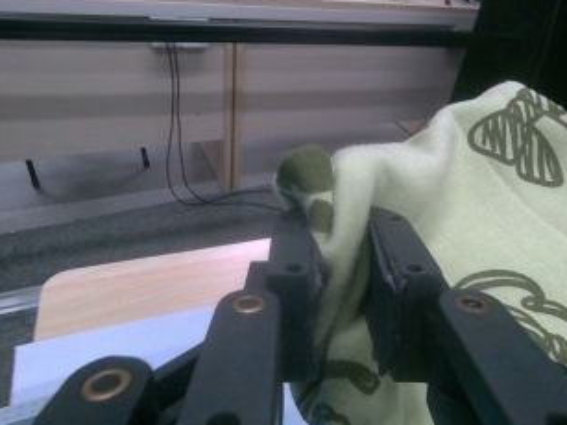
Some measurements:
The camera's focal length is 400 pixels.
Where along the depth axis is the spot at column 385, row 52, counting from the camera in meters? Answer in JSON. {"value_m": 1.51}
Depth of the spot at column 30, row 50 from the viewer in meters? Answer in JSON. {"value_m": 1.06}
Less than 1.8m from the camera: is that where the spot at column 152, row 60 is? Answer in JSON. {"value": true}
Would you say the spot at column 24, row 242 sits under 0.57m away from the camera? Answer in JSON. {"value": false}
